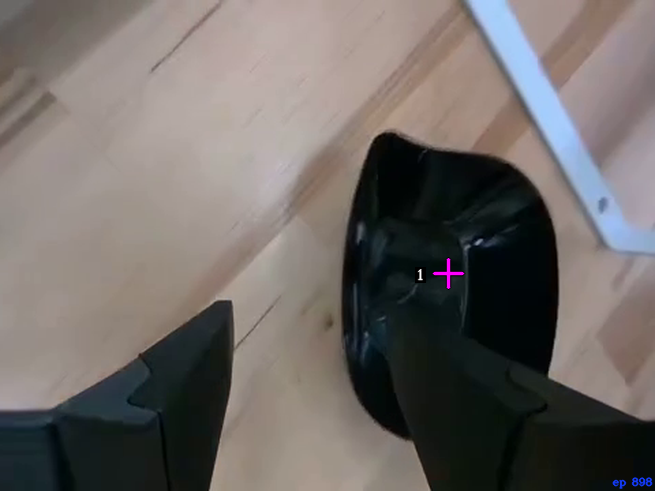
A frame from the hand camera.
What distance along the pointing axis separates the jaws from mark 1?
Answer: 0.028 metres.
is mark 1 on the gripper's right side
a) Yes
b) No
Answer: a
